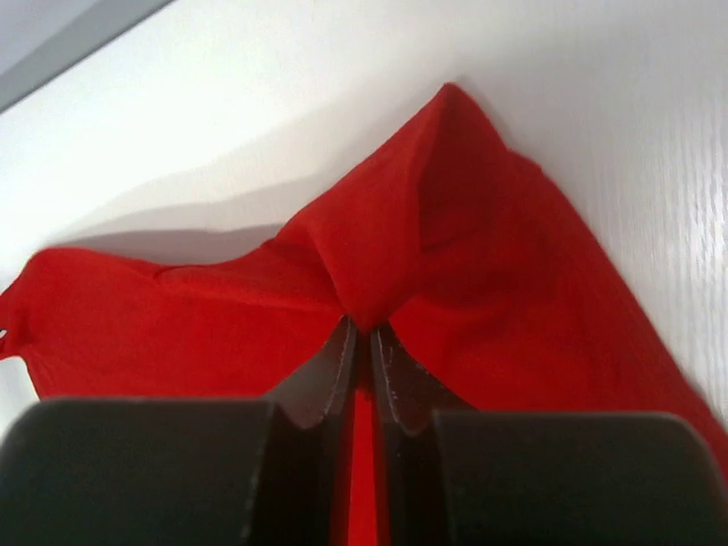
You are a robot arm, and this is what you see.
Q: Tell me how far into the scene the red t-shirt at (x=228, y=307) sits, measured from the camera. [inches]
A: 11.6 inches
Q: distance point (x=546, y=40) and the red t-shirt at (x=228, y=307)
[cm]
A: 23.2 centimeters
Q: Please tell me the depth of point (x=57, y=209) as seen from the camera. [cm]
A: 36.9 centimeters
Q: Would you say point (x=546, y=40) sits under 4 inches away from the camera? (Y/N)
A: N
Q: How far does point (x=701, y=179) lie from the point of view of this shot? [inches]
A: 5.9 inches
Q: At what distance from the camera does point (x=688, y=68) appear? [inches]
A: 5.6 inches
